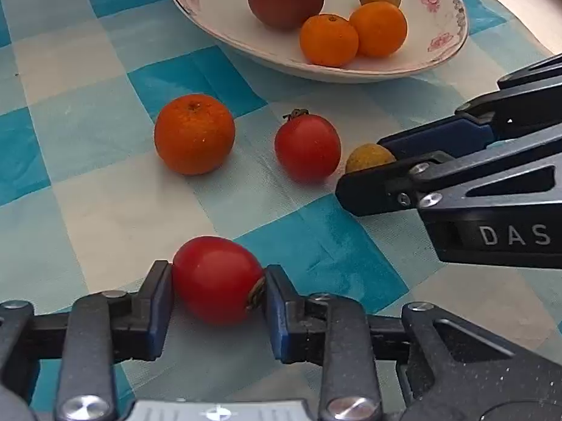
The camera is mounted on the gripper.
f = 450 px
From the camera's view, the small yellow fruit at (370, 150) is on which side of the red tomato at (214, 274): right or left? right
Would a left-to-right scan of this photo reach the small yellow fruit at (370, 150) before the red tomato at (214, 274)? no
